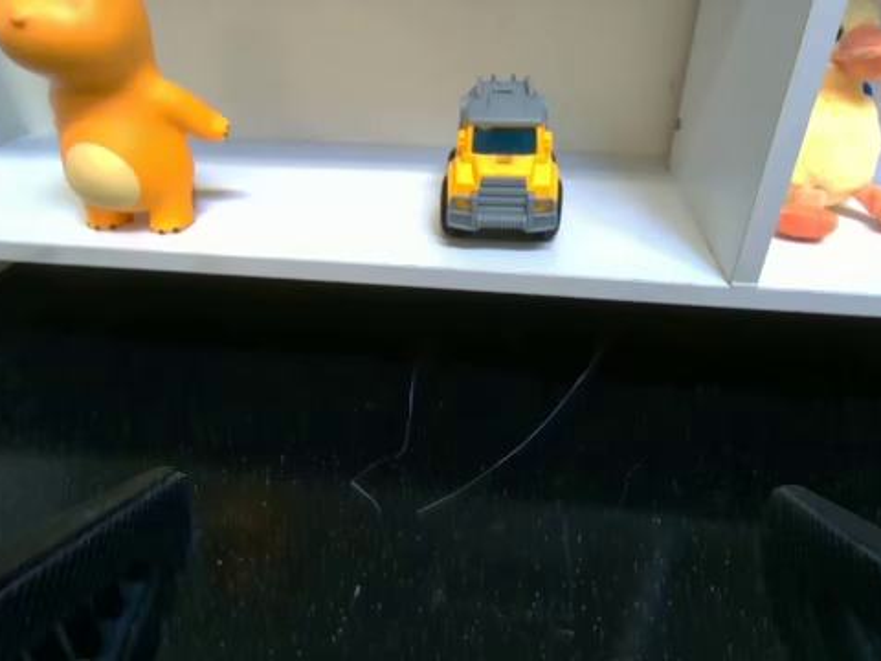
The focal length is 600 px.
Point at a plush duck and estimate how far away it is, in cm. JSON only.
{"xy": [870, 56], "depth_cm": 29.9}
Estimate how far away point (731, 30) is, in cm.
30.9
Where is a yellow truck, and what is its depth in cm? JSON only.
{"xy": [503, 184], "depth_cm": 29.0}
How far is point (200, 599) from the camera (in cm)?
24.8
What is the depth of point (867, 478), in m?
0.30
